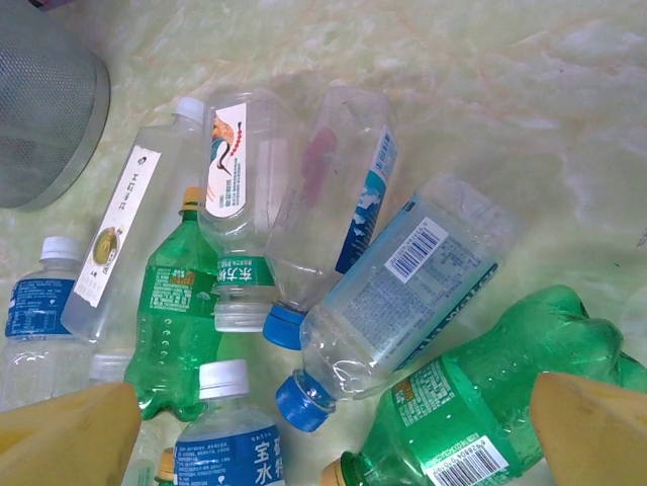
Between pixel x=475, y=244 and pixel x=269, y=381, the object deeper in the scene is pixel x=269, y=381.
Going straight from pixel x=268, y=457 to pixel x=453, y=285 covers 14.5 cm.
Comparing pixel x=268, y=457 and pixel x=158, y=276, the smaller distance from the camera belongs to pixel x=268, y=457.
